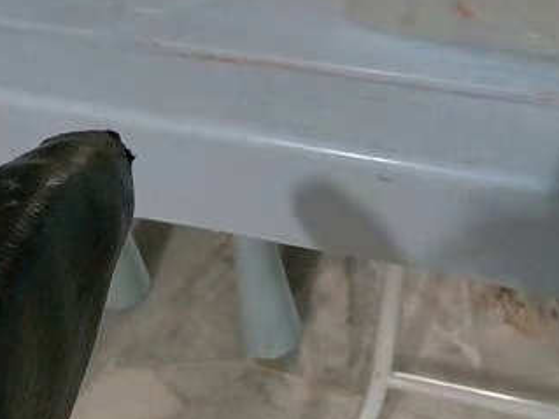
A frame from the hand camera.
[request] please estimate depth for the spot at pixel (246, 340)
(in m)
[reply] 0.969 m.
[request] How much distance lies between the spot at pixel (396, 230) and the spot at pixel (503, 363), point to point (m)?
[reply] 0.827 m.
[request] Estimate the camera's range to the spot at pixel (503, 363). (in m)
[reply] 0.940 m.
[request] What's the depth to the spot at pixel (547, 418) (m)?
[reply] 0.883 m.
[request] The spot at pixel (218, 195) is how far from the camera (m)?
[reply] 0.194 m.
[request] For this image, determine the depth of the spot at pixel (275, 277). (in m)
[reply] 0.912 m.
[request] Find the depth of the spot at pixel (42, 398). (in m)
[reply] 0.072 m.
[request] how far away is the spot at pixel (396, 230) from the camera in this shot
(in m)
[reply] 0.181 m.
